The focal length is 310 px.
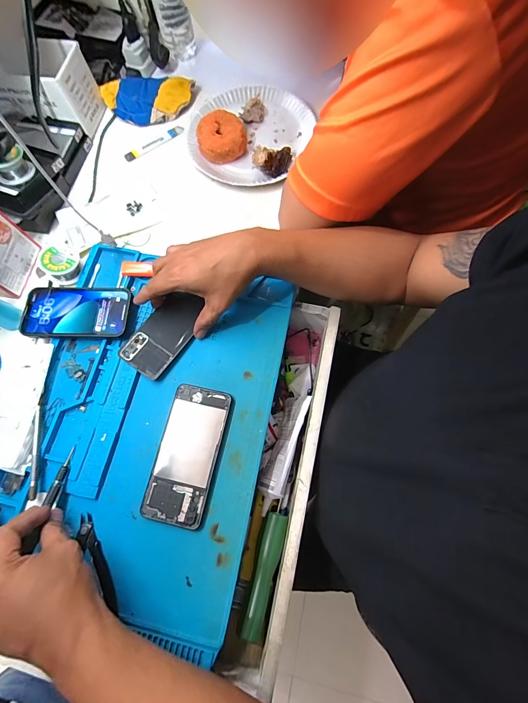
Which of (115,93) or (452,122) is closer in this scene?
(452,122)

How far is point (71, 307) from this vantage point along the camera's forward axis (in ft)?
1.450

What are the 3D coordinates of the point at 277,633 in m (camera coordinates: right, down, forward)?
(0.016, 0.320, 0.353)

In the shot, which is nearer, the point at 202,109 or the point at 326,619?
the point at 202,109

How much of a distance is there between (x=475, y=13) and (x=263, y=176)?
318 millimetres

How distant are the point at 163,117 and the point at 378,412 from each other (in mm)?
632

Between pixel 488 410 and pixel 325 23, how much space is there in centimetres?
75.3

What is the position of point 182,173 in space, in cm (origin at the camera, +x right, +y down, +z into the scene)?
(-13.8, -29.9, 52.4)

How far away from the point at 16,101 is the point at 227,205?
15.81 inches

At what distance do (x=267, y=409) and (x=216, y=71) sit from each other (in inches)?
29.53

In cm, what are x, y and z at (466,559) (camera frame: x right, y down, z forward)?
(13.0, 13.3, 20.0)

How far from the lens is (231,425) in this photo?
0.398m

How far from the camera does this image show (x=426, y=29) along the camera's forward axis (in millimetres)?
250

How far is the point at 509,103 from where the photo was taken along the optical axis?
30.8 cm

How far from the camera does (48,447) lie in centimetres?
39.8

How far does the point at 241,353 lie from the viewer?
0.429 meters

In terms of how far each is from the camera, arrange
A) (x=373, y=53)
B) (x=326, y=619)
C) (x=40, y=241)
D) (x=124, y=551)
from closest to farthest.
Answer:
1. (x=373, y=53)
2. (x=124, y=551)
3. (x=40, y=241)
4. (x=326, y=619)

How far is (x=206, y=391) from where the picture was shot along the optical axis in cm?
40.9

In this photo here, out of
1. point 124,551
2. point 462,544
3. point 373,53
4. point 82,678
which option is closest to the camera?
point 462,544

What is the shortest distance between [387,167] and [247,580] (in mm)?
524

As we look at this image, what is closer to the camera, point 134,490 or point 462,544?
point 462,544

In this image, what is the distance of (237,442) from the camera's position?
0.391 meters

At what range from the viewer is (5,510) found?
14.82 inches
